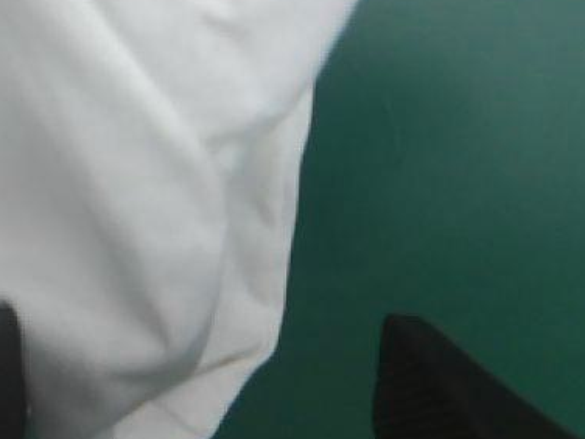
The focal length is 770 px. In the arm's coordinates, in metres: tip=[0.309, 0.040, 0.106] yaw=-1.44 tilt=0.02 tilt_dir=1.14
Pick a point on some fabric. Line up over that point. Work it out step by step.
Fabric: at (10, 61)
Where the gripper would land: (202, 275)
Error right in the picture ≈ -0.023 m
Error up in the picture ≈ 0.052 m
Picture right, in the arm's axes = (cos(yaw), sin(yaw)) = (cos(-1.44), sin(-1.44)) = (0.130, -0.991)
Picture up, in the arm's axes = (-sin(yaw), cos(yaw)) = (0.991, 0.130)
Move = error right * picture right + error up * picture up = -0.023 * (0.130, -0.991) + 0.052 * (0.991, 0.130) = (0.049, 0.030) m
Goal = tip + move = (0.309, 0.040) + (0.049, 0.030) = (0.358, 0.070) m
Distance to move = sqrt(0.049^2 + 0.030^2) = 0.057 m
Lined up before the move (within 0.02 m)? 0.057 >= 0.02, so no
